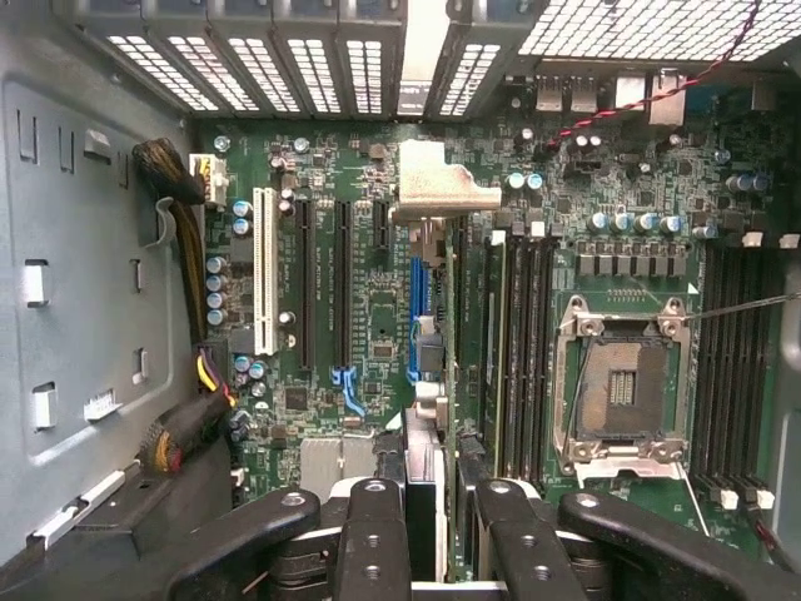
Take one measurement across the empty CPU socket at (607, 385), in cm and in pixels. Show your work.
Physical size: about 7.7 cm
Opposite edges: (554, 385), (686, 387)
Size in pixels = sqrt((686 - 554)^2 + (387 - 385)^2) = 132 px
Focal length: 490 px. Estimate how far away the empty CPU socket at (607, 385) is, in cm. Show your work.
Depth = focal length * physical size / size in pixels = 490 * 7.7 / 132 = 28.6 cm
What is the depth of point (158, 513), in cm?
17.6
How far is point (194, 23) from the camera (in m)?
0.15
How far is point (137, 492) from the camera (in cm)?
18.4
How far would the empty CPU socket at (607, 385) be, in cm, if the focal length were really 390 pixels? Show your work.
Depth = focal length * physical size / size in pixels = 390 * 7.7 / 132 = 22.8 cm
